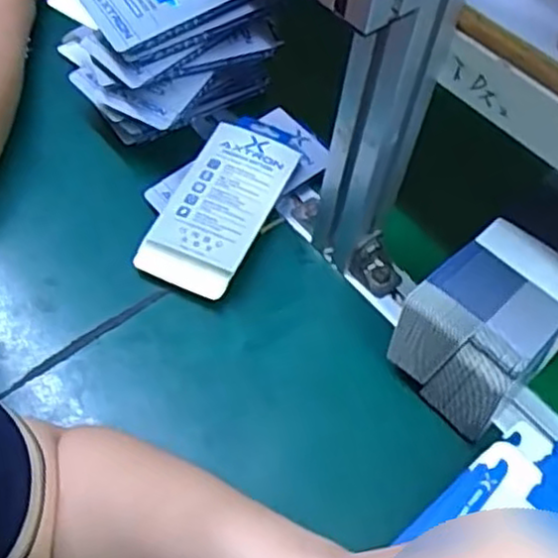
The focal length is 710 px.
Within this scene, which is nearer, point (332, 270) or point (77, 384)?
point (77, 384)

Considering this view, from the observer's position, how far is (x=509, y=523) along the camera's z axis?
0.744 ft

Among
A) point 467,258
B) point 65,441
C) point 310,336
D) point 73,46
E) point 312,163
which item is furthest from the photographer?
point 73,46

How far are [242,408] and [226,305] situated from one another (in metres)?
0.081

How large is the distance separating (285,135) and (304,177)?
41mm

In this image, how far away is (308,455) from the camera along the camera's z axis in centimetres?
51.3

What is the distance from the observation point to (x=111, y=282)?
0.554 m

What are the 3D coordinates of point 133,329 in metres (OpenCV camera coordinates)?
(-0.111, 0.038, 0.537)

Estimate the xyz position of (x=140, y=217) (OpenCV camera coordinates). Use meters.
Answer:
(-0.116, -0.051, 0.586)

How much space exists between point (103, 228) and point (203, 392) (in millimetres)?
166

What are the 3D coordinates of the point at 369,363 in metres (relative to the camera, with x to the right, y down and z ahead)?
(0.066, 0.061, 0.535)

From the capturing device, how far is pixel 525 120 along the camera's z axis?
407 millimetres

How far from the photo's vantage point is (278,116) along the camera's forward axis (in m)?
0.627

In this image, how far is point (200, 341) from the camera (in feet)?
1.776

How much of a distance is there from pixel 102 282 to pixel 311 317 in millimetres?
166

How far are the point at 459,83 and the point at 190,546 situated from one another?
0.989 ft

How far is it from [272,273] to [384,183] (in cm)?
12.3

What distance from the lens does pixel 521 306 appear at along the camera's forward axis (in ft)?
1.525

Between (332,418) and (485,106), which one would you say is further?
(332,418)

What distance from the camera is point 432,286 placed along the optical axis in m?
0.464

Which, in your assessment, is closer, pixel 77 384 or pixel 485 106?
pixel 485 106

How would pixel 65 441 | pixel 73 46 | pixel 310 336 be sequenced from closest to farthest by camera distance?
1. pixel 65 441
2. pixel 310 336
3. pixel 73 46

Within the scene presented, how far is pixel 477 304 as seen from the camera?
1.515ft
